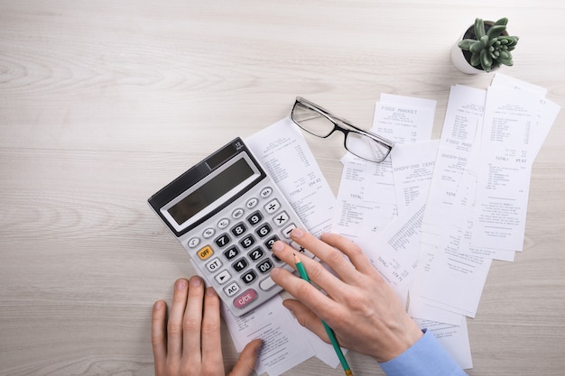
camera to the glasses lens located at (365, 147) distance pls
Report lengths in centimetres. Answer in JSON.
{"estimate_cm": 61.2}
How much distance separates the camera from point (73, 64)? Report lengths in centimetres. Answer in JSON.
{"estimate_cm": 62.2}
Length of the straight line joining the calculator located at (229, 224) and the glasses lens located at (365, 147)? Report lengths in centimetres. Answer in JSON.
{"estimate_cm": 19.5}
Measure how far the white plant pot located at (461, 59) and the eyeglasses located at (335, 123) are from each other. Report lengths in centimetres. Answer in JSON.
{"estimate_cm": 16.9}
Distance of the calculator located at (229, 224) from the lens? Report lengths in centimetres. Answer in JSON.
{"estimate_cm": 59.3}
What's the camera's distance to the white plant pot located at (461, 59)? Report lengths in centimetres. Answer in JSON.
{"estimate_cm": 58.7}
